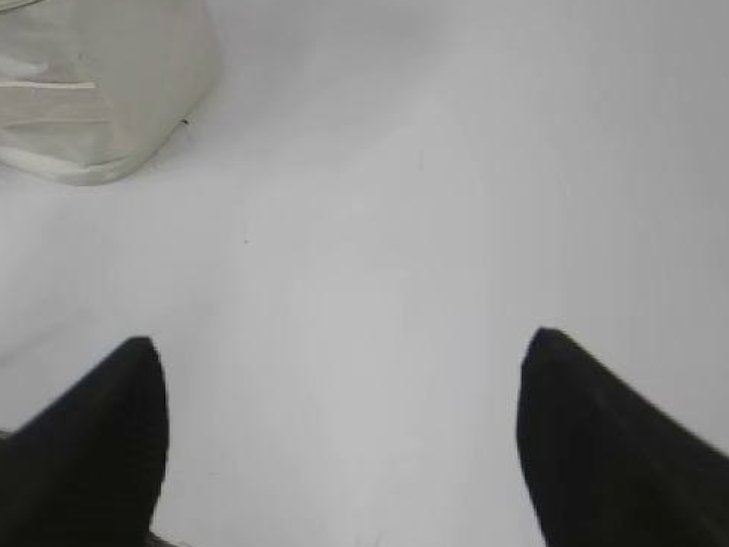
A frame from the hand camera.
Of point <504, 257> and point <445, 537>, the one in front from the camera's view is point <445, 537>.
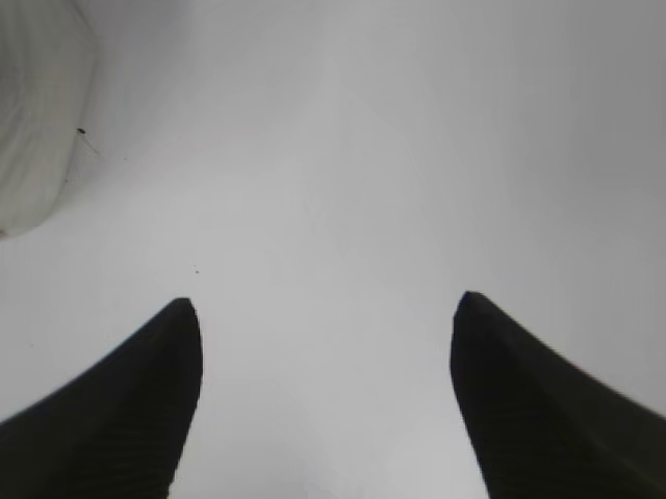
Of point <126, 360> and point <470, 217>, the one in front from the camera's view is point <126, 360>.
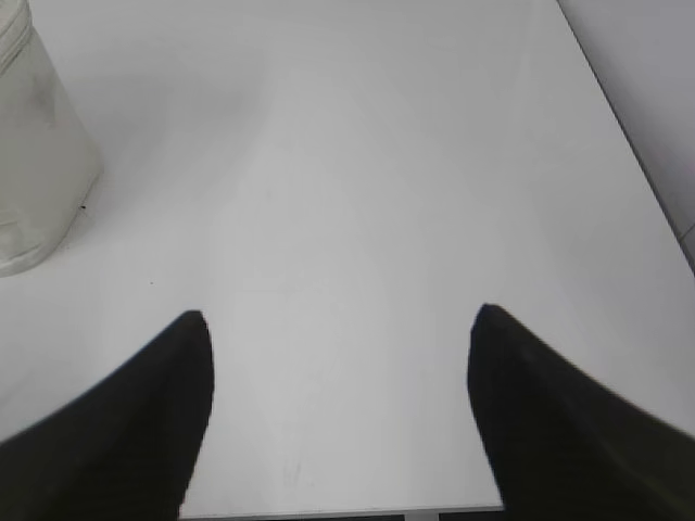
Of the bag seen at <34, 164> and point <637, 178>, the one in front from the camera's view is the bag seen at <34, 164>.
